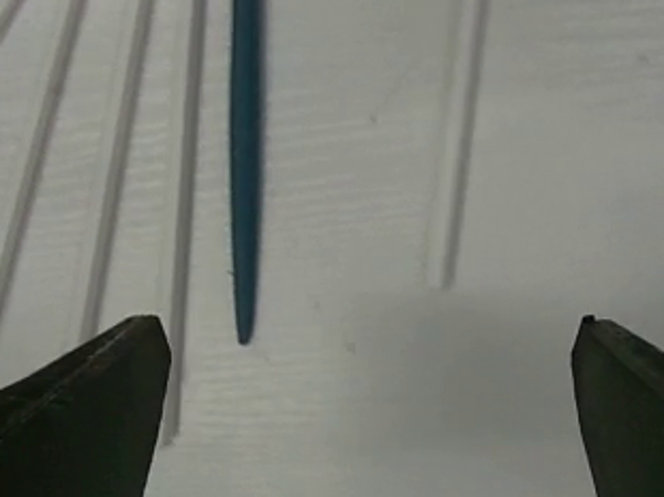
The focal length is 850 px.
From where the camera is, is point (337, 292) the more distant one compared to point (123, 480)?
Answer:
yes
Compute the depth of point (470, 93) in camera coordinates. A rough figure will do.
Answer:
about 23 cm
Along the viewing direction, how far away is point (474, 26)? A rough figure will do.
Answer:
about 23 cm
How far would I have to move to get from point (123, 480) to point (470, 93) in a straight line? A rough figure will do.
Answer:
about 15 cm
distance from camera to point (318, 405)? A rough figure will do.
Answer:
about 26 cm
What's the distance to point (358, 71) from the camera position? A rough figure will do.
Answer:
about 23 cm
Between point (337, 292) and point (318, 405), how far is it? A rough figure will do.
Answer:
about 4 cm
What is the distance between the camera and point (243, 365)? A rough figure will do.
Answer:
about 26 cm
